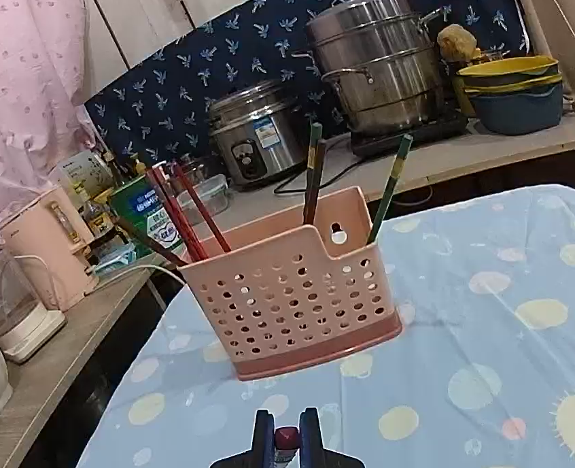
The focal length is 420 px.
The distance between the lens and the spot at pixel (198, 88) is 4 ft.
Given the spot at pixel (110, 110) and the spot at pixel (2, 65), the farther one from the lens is the spot at pixel (110, 110).
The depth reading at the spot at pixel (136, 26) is 4 ft.
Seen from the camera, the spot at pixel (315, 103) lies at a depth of 4 ft.
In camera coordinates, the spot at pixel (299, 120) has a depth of 4 ft.
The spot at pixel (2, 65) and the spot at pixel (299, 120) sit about 3 ft from each other.
